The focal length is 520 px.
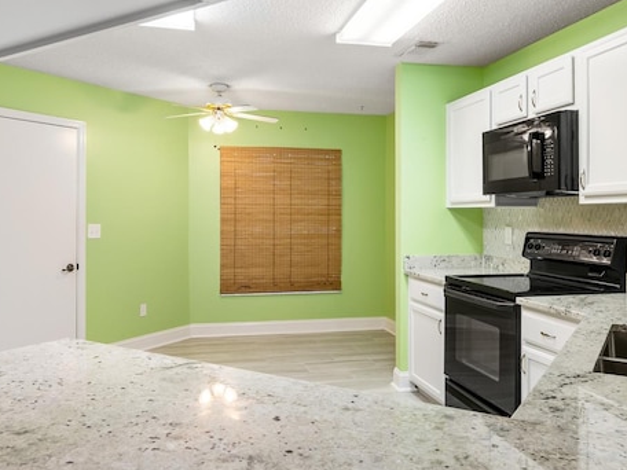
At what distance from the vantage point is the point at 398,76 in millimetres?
3906

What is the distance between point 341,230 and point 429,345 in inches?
105

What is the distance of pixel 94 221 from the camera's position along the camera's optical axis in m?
4.62

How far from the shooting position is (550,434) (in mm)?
812

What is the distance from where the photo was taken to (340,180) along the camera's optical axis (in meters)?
6.01

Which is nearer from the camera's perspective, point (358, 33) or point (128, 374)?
point (128, 374)

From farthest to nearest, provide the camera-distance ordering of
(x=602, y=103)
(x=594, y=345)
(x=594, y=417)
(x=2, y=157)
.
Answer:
1. (x=2, y=157)
2. (x=602, y=103)
3. (x=594, y=345)
4. (x=594, y=417)

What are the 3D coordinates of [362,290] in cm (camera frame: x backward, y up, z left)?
(-612, -65, -57)

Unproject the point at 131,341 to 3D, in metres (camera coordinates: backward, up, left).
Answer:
(-5.05, -1.02, 1.74)

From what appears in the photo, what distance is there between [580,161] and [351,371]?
103 inches

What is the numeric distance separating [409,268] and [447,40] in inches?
63.9

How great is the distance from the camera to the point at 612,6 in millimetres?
2744

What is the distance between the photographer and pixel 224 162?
576cm

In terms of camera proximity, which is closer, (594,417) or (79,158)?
(594,417)

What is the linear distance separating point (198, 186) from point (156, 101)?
40.2 inches

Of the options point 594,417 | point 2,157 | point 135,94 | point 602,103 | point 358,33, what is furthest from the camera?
point 135,94

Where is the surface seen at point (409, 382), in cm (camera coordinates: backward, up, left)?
(-389, -109, -71)

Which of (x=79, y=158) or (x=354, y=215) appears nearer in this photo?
(x=79, y=158)

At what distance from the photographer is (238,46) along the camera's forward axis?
3.47 meters

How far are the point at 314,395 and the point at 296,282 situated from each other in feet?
16.4

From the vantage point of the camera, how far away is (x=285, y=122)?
584 centimetres

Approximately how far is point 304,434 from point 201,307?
520cm

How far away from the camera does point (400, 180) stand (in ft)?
12.7
